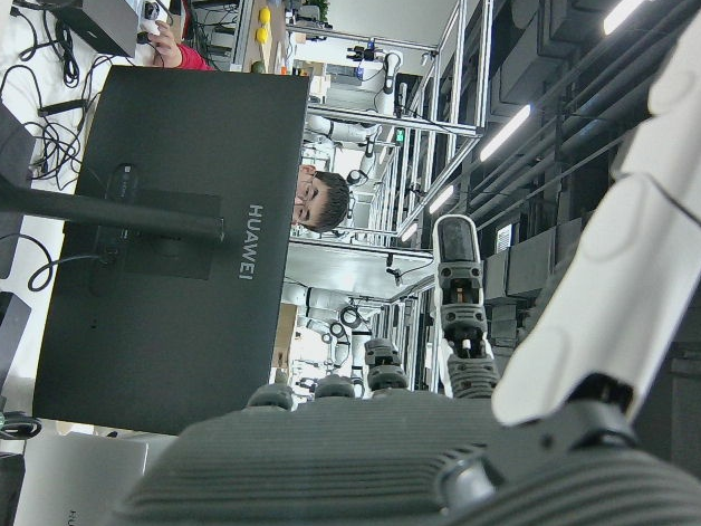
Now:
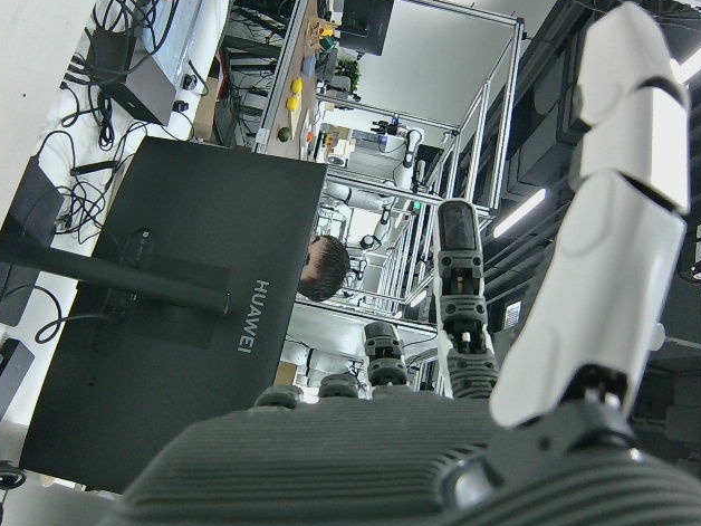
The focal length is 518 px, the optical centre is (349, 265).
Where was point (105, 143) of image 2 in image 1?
[70, 79]
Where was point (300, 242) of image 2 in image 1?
[291, 162]
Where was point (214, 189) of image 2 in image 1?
[194, 114]
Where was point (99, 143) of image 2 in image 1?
[64, 80]
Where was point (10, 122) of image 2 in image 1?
out of view
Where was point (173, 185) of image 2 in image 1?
[149, 115]
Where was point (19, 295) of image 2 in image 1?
[5, 245]
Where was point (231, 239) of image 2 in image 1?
[218, 165]
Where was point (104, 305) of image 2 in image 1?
[95, 245]
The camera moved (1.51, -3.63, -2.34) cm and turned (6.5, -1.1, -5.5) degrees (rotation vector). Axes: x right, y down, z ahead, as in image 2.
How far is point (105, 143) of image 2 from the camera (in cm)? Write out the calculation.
In image 1: (70, 79)
Lens distortion: small
With the camera's turn undone = (70, 79) rotated by (-6.5, 1.1, 5.5) degrees = (108, 120)
Disparity in y = 120 - 143 = -23 px
Pixels from centre = 120 - 265 = -145 px
Depth = (focal length · move down - pixels from centre · move ahead) / disparity = (518 · (-3.63) - (-145) · (-2.34)) / (-23) = (-1880.34 - 339.3) / (-23) = -2219.64 / (-23) = 96.5 cm
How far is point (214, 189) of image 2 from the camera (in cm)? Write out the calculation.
In image 1: (194, 114)
Lens distortion: small
With the camera's turn undone = (194, 114) rotated by (-6.5, 1.1, 5.5) degrees = (221, 163)
Disparity in y = 163 - 189 = -26 px
Pixels from centre = 163 - 265 = -102 px
Depth = (focal length · move down - pixels from centre · move ahead) / disparity = (518 · (-3.63) - (-102) · (-2.34)) / (-26) = (-1880.34 - 238.68) / (-26) = -2119.02 / (-26) = 81.5 cm
